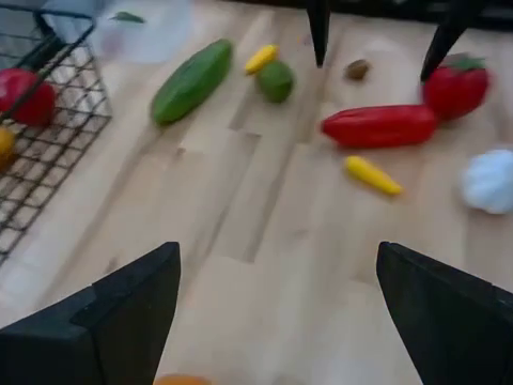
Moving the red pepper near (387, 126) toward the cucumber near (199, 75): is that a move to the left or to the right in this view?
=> left
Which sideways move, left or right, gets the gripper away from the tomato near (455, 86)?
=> left
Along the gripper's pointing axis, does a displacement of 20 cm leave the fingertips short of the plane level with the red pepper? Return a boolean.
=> true
